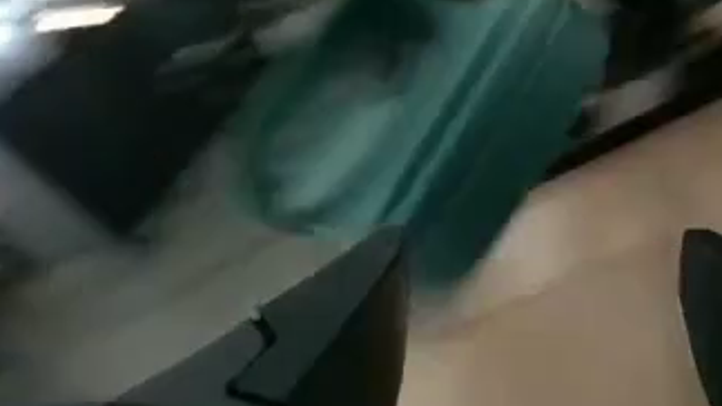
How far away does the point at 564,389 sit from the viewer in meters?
0.448

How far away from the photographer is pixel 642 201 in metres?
0.595

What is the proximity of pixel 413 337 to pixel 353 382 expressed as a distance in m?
0.639

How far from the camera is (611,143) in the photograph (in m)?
0.691

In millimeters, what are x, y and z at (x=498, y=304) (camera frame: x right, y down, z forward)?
(124, 90, 645)

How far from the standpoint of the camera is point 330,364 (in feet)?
0.237

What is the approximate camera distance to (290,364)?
0.227 feet

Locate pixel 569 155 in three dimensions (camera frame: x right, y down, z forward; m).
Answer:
(0.214, -0.048, 0.718)

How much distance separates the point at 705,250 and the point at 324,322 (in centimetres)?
5.2

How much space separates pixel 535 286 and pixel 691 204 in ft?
0.497

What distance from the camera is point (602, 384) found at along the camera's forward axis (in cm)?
42.5

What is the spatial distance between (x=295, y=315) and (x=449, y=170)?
104mm

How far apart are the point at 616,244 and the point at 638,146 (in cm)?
13.0

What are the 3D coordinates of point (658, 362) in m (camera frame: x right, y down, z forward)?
(0.171, 0.092, 0.403)

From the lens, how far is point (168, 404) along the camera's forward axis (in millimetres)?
64

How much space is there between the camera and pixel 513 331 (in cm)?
52.7

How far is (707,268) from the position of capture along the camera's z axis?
90mm
